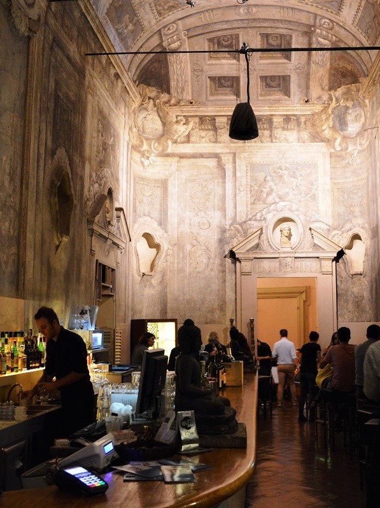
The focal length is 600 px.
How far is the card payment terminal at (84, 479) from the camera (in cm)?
215.8
